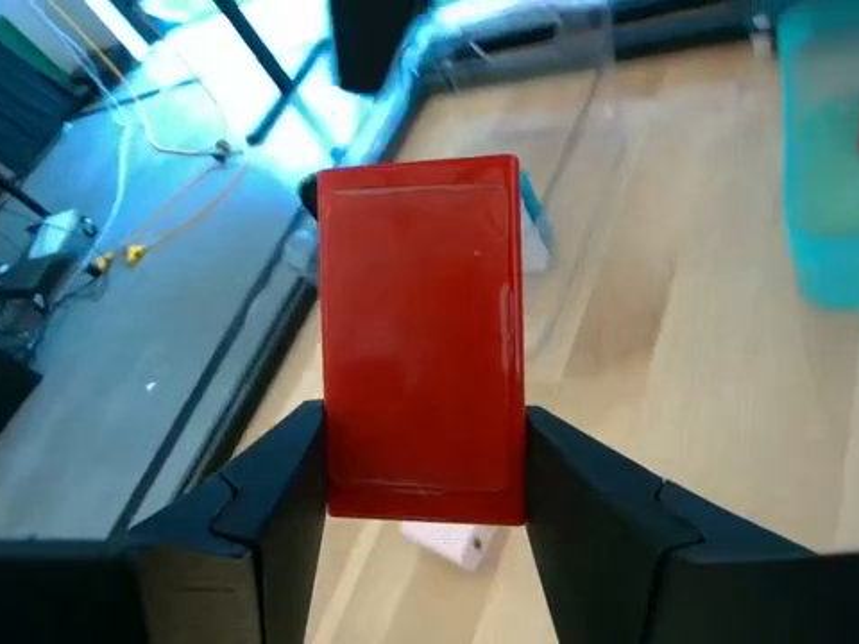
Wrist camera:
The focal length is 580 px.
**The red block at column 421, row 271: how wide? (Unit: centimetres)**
Roughly 3.3 cm

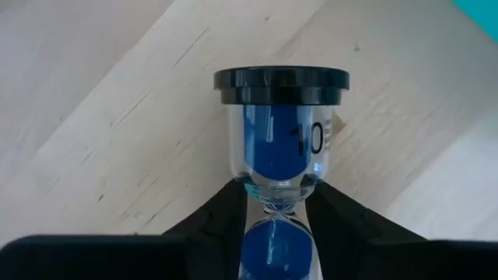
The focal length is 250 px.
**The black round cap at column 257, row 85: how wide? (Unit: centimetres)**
Roughly 1.1 cm

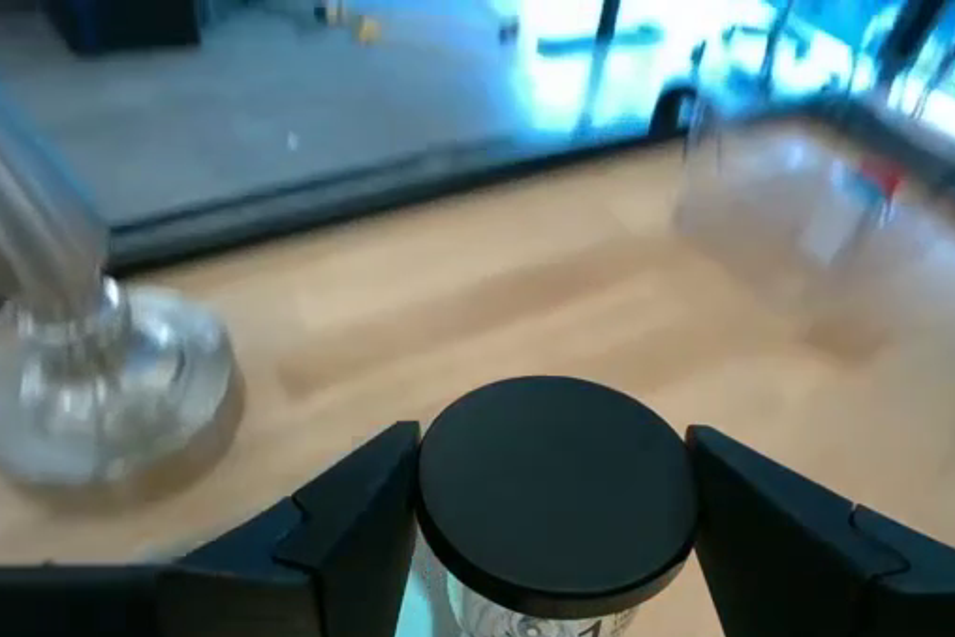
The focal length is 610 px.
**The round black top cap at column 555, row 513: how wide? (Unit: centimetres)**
Roughly 4.2 cm

